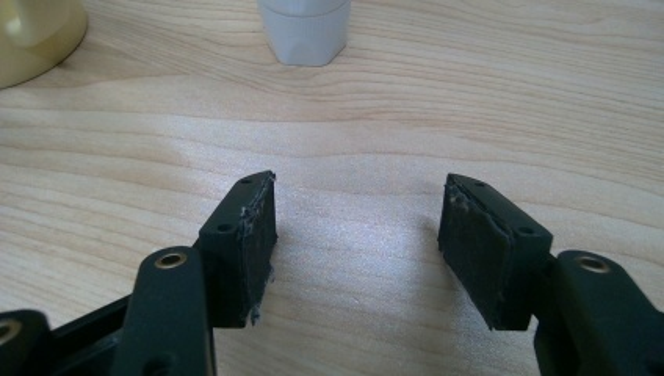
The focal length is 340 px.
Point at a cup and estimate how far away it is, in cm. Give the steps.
Location: (306, 24)
Opposite edges: (265, 32), (346, 32)
Apparent size = 346 − 265 = 81 px
Physical size ≈ 3.3 cm
Depth = focal length × physical size ÷ apparent size = 340 × 3.3 ÷ 81 = 13.9 cm
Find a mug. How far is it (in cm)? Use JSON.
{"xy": [43, 24], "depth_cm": 12.7}
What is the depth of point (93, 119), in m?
0.132
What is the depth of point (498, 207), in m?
0.075
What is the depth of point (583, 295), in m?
0.055
